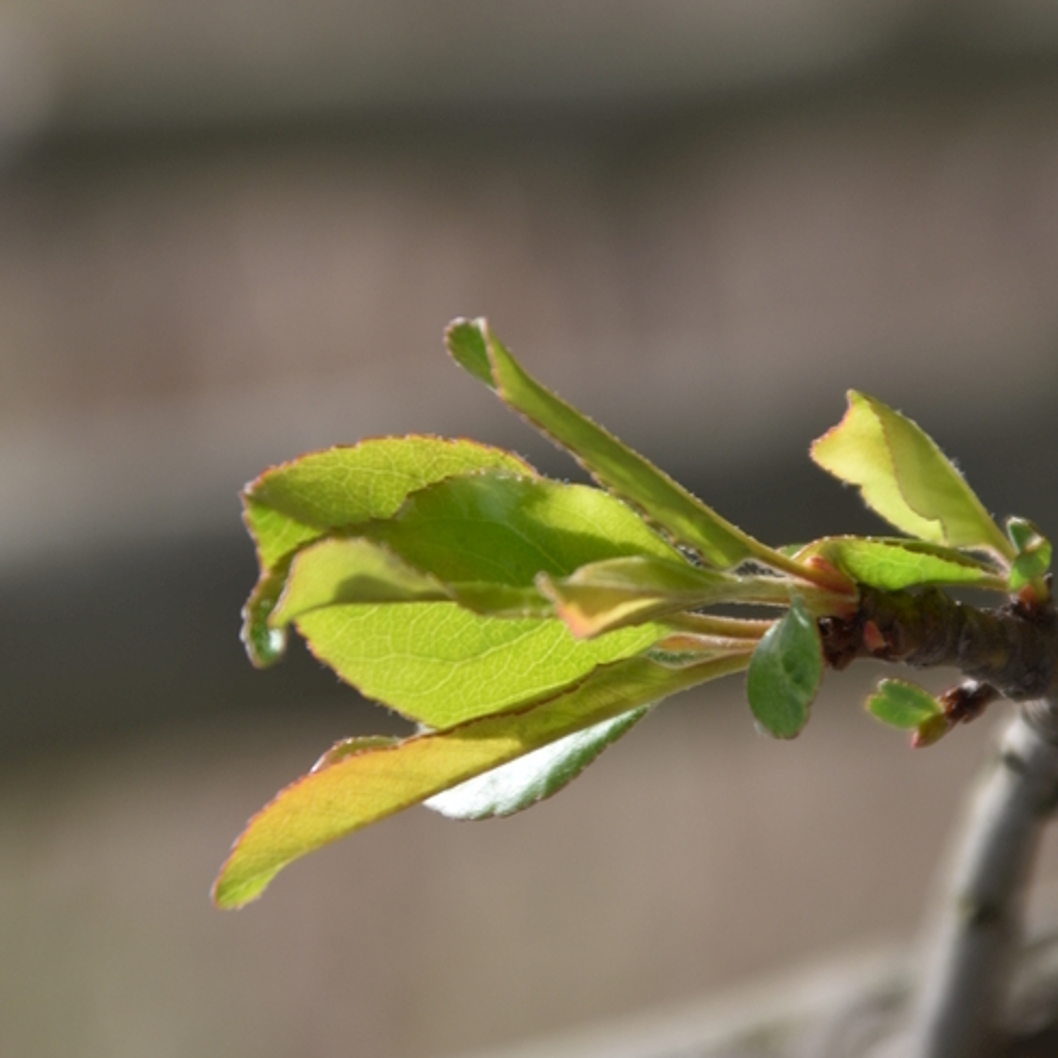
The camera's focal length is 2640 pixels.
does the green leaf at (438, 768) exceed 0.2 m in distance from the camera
no
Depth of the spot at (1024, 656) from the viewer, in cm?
It's roughly 14.7 cm from the lens.
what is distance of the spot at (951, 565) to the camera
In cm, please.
14.4 cm, roughly.
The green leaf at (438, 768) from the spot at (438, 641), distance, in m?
Approximately 0.009 m.
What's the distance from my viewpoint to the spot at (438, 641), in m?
It's roughly 0.145 m from the lens.
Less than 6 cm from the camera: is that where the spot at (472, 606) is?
no
